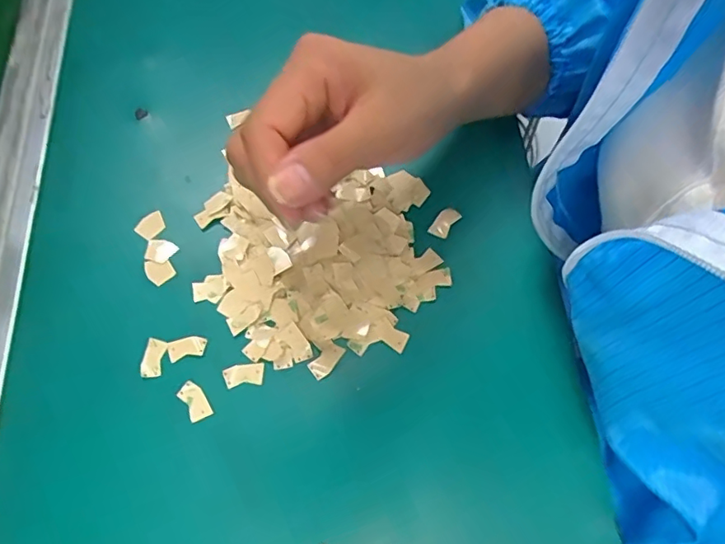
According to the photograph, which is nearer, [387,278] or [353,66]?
[353,66]

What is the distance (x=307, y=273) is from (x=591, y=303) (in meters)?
0.145

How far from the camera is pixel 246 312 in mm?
296

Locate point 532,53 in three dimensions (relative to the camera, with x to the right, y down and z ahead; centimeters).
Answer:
(9.4, -12.0, 29.9)

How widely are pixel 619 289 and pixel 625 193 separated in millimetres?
45

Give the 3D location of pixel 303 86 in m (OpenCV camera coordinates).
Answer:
(-0.024, -0.074, 0.217)

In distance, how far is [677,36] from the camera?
185 millimetres

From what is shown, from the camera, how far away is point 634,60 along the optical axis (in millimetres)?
195

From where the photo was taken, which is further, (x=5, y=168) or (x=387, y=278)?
(x=5, y=168)

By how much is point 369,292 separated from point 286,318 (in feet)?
0.155

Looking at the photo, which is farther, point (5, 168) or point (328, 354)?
point (5, 168)

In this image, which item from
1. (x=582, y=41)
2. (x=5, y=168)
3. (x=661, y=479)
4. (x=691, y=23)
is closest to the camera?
(x=691, y=23)

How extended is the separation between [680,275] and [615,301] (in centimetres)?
3.2

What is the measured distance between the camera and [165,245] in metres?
0.315

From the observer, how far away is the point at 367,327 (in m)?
0.291

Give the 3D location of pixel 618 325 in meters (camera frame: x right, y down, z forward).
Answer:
(0.105, 0.022, 0.222)

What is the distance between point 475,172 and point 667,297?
15.4 centimetres

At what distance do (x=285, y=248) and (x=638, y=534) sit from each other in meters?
0.244

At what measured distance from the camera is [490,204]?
12.56 inches

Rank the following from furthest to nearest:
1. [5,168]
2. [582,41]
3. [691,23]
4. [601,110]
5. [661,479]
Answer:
[5,168], [582,41], [661,479], [601,110], [691,23]

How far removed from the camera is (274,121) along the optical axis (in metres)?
0.214

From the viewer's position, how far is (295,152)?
0.691 ft

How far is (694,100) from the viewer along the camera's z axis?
8.23 inches
